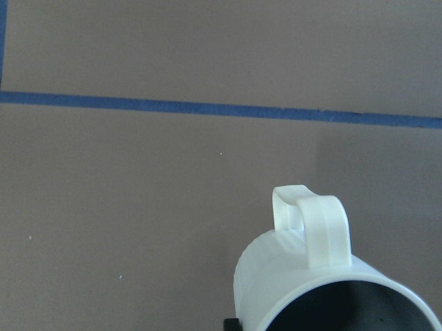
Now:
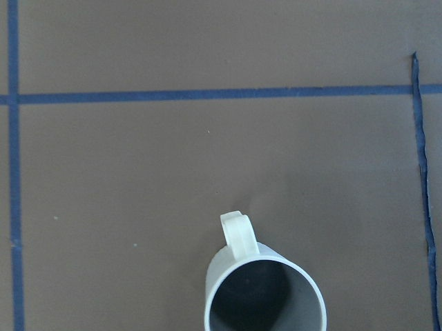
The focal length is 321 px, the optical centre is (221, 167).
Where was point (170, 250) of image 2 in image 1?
[163, 291]
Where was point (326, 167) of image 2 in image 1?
[356, 209]
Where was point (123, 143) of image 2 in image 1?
[119, 159]
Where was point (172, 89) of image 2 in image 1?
[182, 101]
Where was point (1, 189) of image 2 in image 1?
out of view
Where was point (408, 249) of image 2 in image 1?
[440, 313]
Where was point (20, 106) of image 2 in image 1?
[1, 104]
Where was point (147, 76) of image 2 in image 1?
[154, 81]
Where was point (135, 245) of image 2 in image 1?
[124, 281]
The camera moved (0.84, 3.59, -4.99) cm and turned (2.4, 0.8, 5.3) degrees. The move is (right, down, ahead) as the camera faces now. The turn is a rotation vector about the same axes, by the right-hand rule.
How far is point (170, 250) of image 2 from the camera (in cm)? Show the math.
In image 1: (163, 291)
Lens distortion: small
Without the rotation = (163, 291) rotated by (-2.4, -0.8, -5.3) degrees = (170, 312)
Disparity in y = 312 - 250 = 62 px
Pixels from centre = 312 - 167 = 145 px
Depth = (focal length × move down - pixels from centre × move ahead) / disparity = (321 × 3.59 - 145 × (-4.99)) / 62 = (1152.39 - (-723.55)) / 62 = 1875.94 / 62 = 30.3 cm
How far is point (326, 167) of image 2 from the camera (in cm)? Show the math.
In image 1: (356, 209)
Lens distortion: small
Without the rotation = (356, 209) rotated by (-2.4, -0.8, -5.3) degrees = (355, 210)
Disparity in y = 210 - 167 = 43 px
Pixels from centre = 210 - 167 = 43 px
Depth = (focal length × move down - pixels from centre × move ahead) / disparity = (321 × 3.59 - 43 × (-4.99)) / 43 = (1152.39 - (-214.57)) / 43 = 1366.96 / 43 = 31.8 cm
